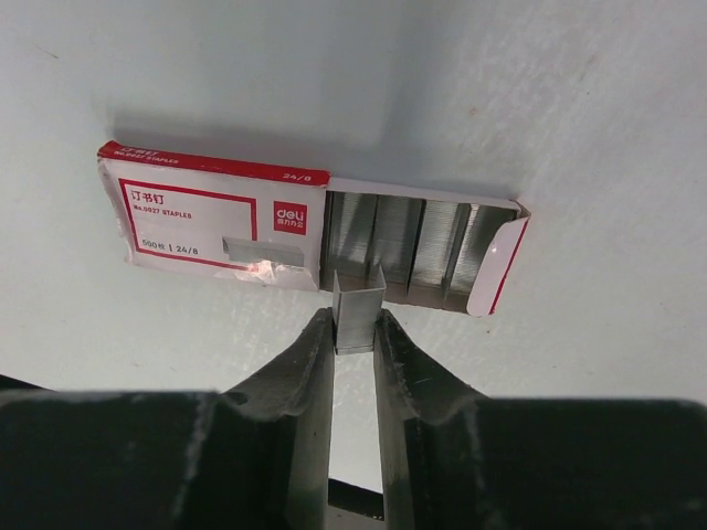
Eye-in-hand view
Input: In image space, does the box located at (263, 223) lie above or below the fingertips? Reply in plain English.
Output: In the image, the box located at (263, 223) is above the fingertips.
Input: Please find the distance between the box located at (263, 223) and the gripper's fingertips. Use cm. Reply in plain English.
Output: Estimated at 4.5 cm.
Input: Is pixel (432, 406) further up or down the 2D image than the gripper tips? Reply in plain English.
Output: In the 2D image, pixel (432, 406) appears further down.
